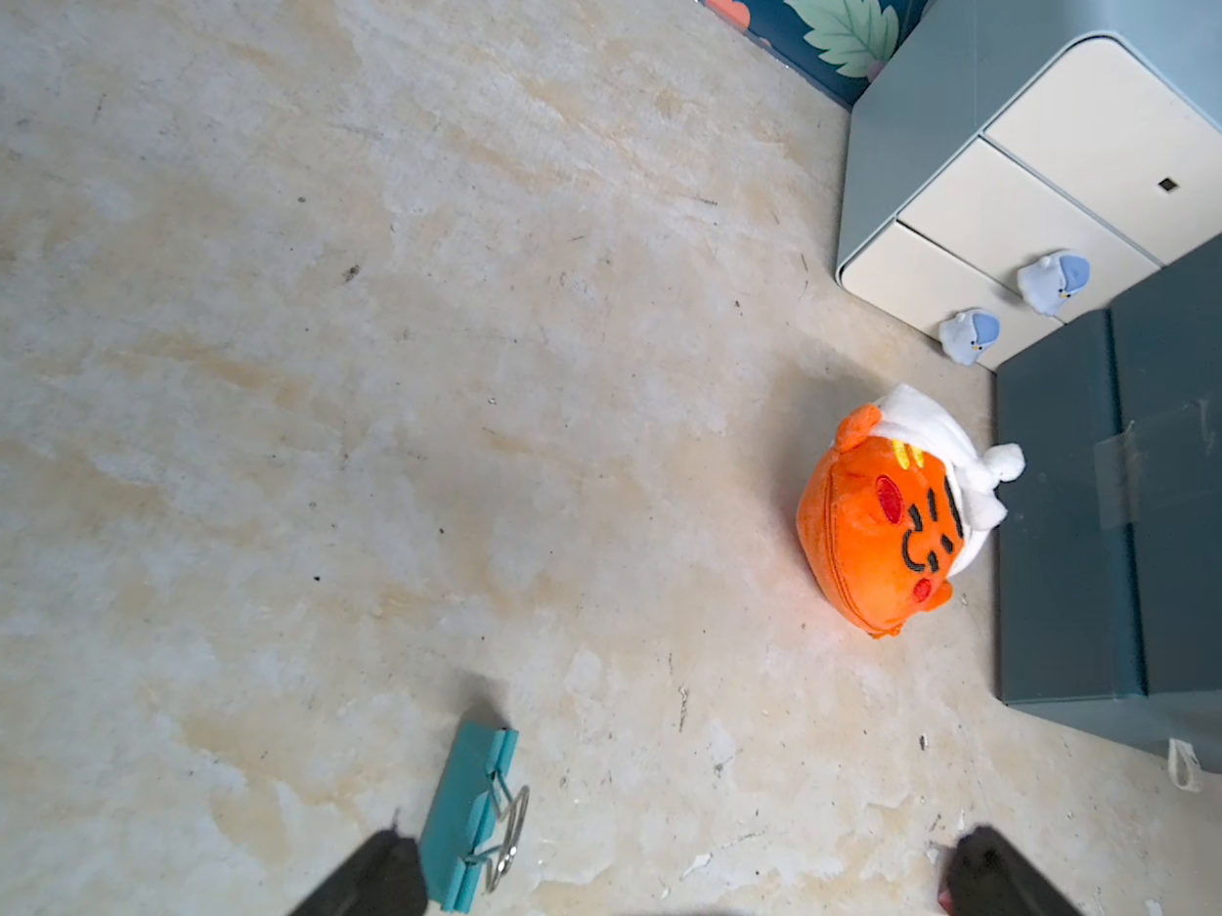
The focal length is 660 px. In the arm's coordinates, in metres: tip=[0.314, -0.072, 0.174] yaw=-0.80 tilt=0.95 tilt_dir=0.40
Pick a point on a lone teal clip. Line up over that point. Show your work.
Lone teal clip: at (467, 817)
Where the gripper would land: (500, 816)
Offset right in the picture ≈ -0.010 m
Offset up in the picture ≈ 0.000 m
Picture right, in the arm's axes = (cos(yaw), sin(yaw)) = (cos(-0.80), sin(-0.80)) = (0.697, -0.717)
Picture up, in the arm's axes = (-sin(yaw), cos(yaw)) = (0.717, 0.697)
Move = offset right × picture right + offset up × picture up = -0.010 × (0.697, -0.717) + 0.000 × (0.717, 0.697) = (-0.007, 0.007) m
New position = tip + move = (0.314, -0.072) + (-0.007, 0.007) = (0.307, -0.065) m
Distance to move = √((-0.007)² + 0.007²) = 0.010 m
Lined up before moving (within 0.02 m)? 0.010 < 0.02, so yes
